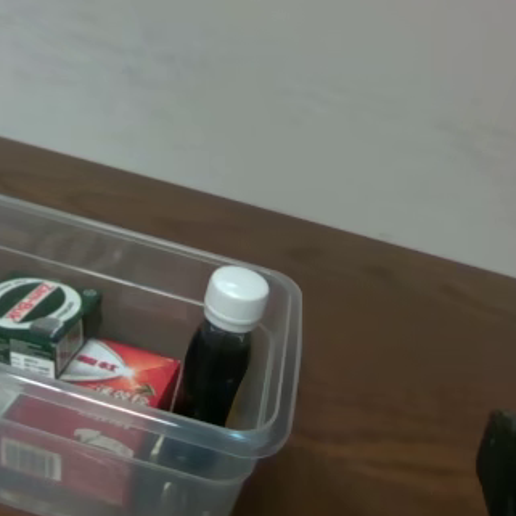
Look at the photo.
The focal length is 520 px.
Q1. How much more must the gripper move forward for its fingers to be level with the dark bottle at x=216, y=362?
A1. 142 millimeters

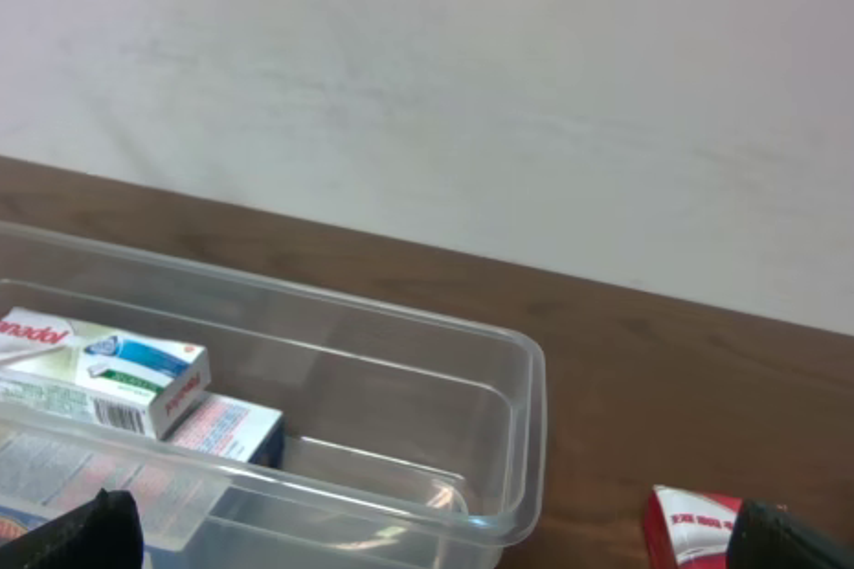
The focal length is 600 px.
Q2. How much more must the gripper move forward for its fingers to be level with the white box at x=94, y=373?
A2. 179 millimeters

